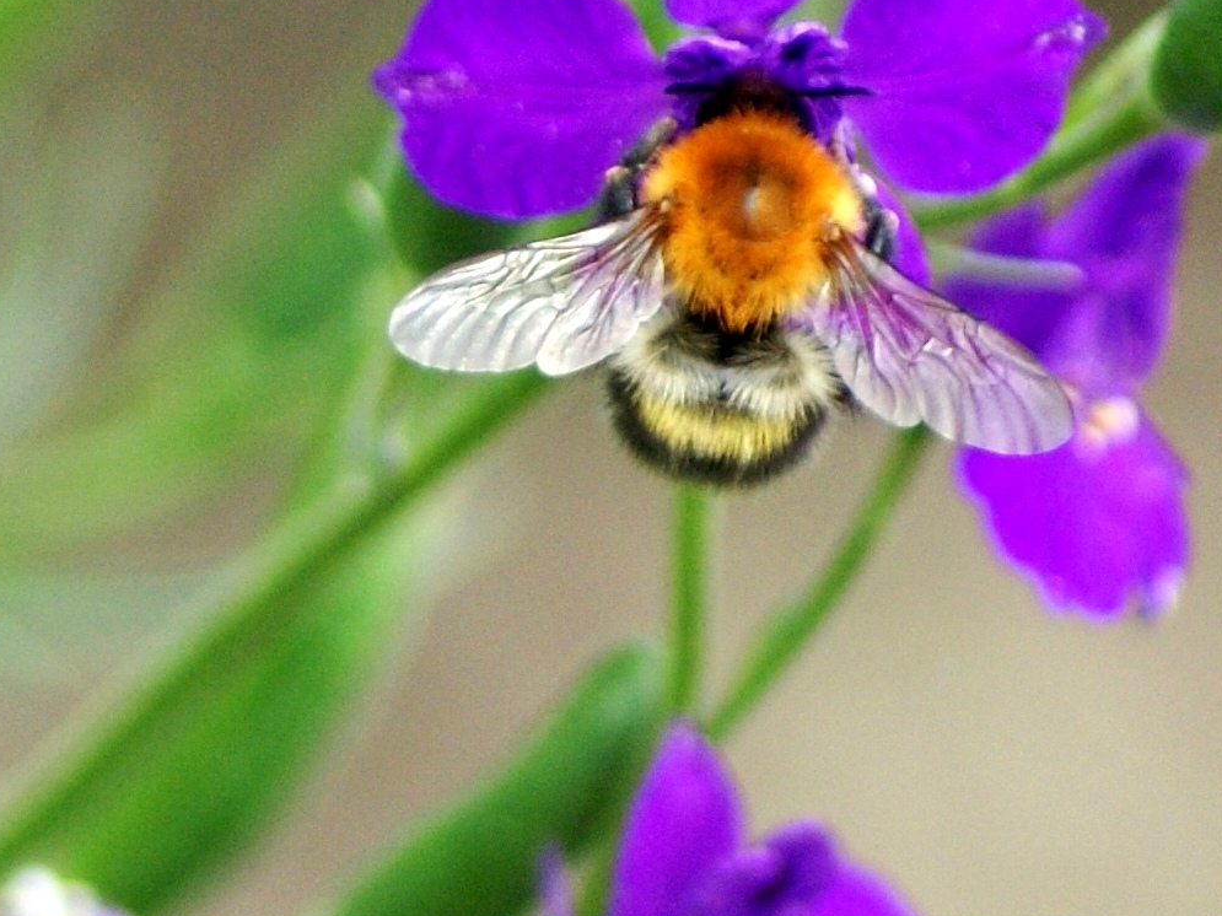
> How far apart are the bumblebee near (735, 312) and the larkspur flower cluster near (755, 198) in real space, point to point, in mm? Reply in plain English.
The real-world distance between the bumblebee near (735, 312) and the larkspur flower cluster near (755, 198) is approximately 4 mm.
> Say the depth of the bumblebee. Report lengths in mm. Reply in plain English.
The range from the camera to the bumblebee is 148 mm.
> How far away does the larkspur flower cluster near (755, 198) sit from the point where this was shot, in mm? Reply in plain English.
The larkspur flower cluster near (755, 198) has a depth from the camera of 148 mm.
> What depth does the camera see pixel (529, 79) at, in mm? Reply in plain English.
In this image, the depth of pixel (529, 79) is roughly 142 mm.
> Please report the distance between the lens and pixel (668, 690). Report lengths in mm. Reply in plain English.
Along the camera's viewing axis, pixel (668, 690) is 160 mm out.
